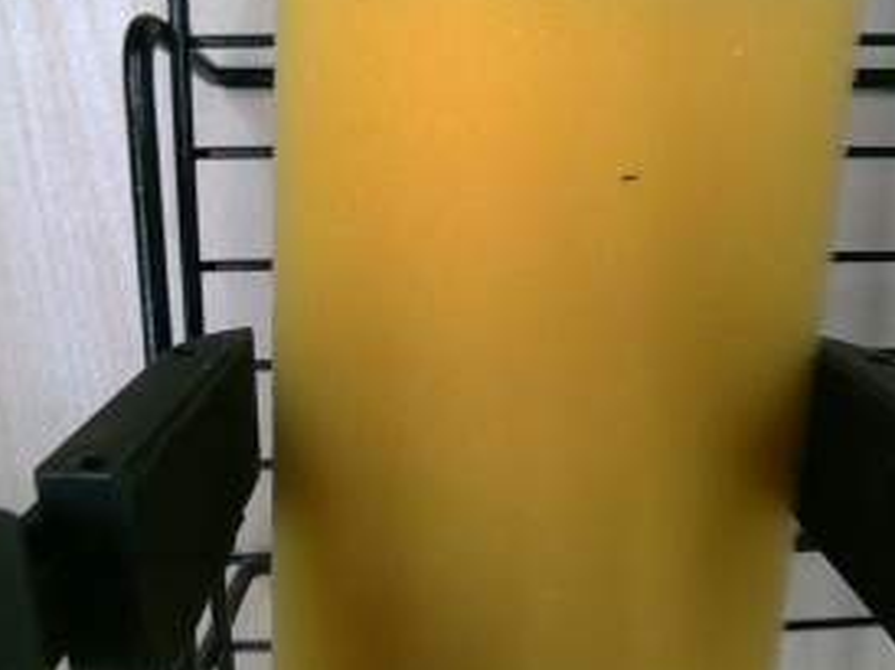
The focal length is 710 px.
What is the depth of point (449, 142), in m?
0.082
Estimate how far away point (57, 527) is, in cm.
6.3
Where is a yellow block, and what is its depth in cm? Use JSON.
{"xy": [566, 96], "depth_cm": 8.2}
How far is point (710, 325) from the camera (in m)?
0.089
